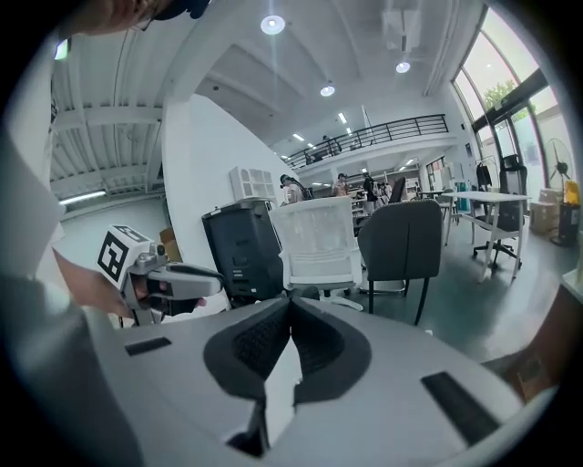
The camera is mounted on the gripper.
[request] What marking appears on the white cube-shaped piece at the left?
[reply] A black-and-white square marker pattern
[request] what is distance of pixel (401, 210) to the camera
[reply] 46.2 centimeters
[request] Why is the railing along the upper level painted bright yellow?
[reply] The railing along the upper level is dark, not bright yellow.
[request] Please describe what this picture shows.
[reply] A fisheye view from a gripper with dark jaws shows a pale tabletop, with chairs, a large black case-like object and several people beyond it in a bright, high-ceilinged room with an upper level.
